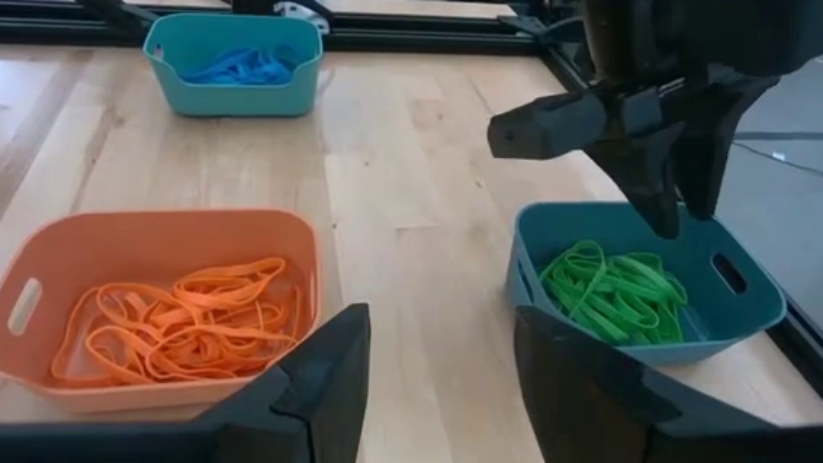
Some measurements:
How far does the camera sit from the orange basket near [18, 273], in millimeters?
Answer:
I'd say 235 millimeters.
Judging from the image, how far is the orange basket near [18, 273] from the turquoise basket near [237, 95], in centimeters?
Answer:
Estimated: 24.8 centimeters.
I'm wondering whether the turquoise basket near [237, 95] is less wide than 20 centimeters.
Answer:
Yes.
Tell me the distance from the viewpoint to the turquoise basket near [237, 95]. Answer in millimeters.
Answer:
Close to 426 millimeters.
